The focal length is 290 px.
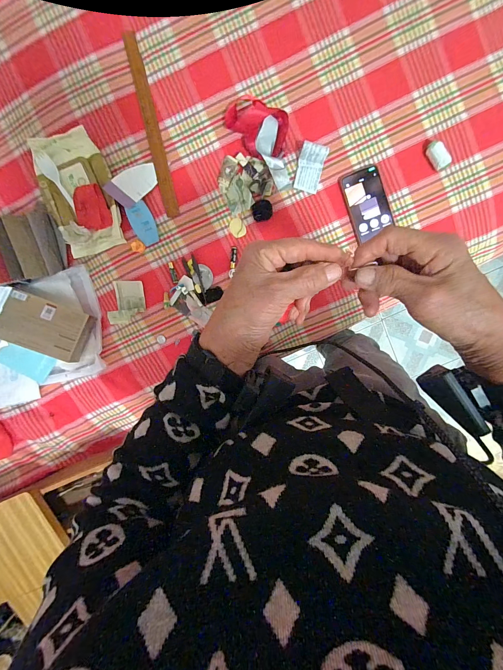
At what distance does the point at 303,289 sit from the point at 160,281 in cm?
42.2

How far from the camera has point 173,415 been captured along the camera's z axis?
270 mm

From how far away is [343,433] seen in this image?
234 millimetres

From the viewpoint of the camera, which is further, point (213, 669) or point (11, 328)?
point (11, 328)

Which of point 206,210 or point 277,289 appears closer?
point 277,289

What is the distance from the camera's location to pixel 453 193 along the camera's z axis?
0.58 meters

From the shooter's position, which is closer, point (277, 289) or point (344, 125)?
point (277, 289)

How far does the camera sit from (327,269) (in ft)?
0.84

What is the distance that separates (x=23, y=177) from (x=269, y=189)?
502mm

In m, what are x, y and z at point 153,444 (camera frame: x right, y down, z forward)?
(-0.093, 0.103, 0.274)

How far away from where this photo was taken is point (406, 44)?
1.780 ft

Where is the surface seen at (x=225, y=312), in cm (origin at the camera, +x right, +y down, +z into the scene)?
(-2.3, -2.0, 25.7)

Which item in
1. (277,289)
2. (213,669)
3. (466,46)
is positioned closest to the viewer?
(213,669)

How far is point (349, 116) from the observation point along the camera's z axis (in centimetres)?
56.3

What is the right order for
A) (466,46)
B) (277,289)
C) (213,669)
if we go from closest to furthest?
1. (213,669)
2. (277,289)
3. (466,46)

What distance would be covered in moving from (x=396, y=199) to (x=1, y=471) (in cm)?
101.7

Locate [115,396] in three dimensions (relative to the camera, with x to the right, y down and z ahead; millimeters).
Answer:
(-299, 136, 641)

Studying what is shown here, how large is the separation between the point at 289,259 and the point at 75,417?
637 mm

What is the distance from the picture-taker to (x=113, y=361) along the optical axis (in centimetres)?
62.4

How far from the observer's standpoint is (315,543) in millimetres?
162

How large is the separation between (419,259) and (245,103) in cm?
51.9

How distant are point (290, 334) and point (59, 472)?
2.067 feet

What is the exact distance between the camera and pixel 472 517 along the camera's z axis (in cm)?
15.7
